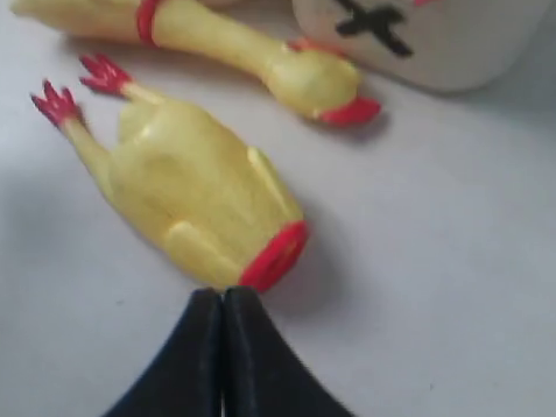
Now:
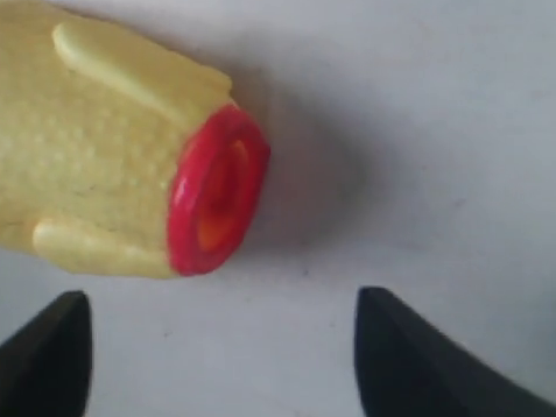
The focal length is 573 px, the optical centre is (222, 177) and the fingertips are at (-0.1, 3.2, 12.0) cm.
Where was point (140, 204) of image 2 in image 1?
[254, 237]
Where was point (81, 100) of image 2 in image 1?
[253, 181]
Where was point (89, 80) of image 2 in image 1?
[258, 176]
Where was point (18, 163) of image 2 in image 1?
[212, 188]
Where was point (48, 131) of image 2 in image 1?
[236, 184]
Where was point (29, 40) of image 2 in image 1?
[238, 145]
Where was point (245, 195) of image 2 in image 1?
[278, 271]
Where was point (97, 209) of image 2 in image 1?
[232, 228]
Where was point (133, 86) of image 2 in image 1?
[275, 189]
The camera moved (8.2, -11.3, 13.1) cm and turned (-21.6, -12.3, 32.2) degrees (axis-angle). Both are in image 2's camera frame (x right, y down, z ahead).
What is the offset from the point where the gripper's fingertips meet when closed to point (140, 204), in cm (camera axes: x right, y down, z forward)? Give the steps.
Match in image 1: (254, 237)
Lens distortion: small
With the camera's turn undone = (254, 237) rotated by (21.6, 12.3, -32.2) degrees = (346, -40)
Shift in y = -40 - 204 = -244 px
Pixels from centre = -40 - 177 = -217 px
Depth = (focal length · move down - pixels from centre · move ahead) / shift = (573 · (-11.3) - (-217) · 13.1) / (-244) = (-6474.9 - (-2842.7)) / (-244) = -3632.2 / (-244) = 14.9 cm
Right of the camera = (x - centre x) · depth / focal length = (140 - 222) · 14.9 / 573 = -2.1 cm
Down from the camera = (y - centre y) · depth / focal length = (204 - 177) · 14.9 / 573 = 0.7 cm
From the fingertips = (right, down, depth) - fingertips = (-2.1, 0.7, 14.9) - (-0.1, 3.2, 12.0) = (-2.0, -2.5, 2.9) cm
Between the fingers? no
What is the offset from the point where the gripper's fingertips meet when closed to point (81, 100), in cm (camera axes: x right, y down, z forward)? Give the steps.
Match in image 1: (253, 181)
Lens distortion: small
With the camera's turn undone = (253, 181) rotated by (21.6, 12.3, -32.2) degrees = (314, -94)
Shift in x = 314 - 81 = 233 px
Pixels from centre = 314 - 222 = 92 px
Depth = (focal length · move right - pixels from centre · move ahead) / shift = (573 · 8.2 - 92 · 13.1) / 233 = (4698.6 - 1205.2) / 233 = 3493.4 / 233 = 15.0 cm
Right of the camera = (x - centre x) · depth / focal length = (81 - 222) · 15.0 / 573 = -3.7 cm
Down from the camera = (y - centre y) · depth / focal length = (100 - 177) · 15.0 / 573 = -2.0 cm
From the fingertips = (right, down, depth) - fingertips = (-3.7, -2.0, 15.0) - (-0.1, 3.2, 12.0) = (-3.6, -5.2, 3.0) cm
Between the fingers? no
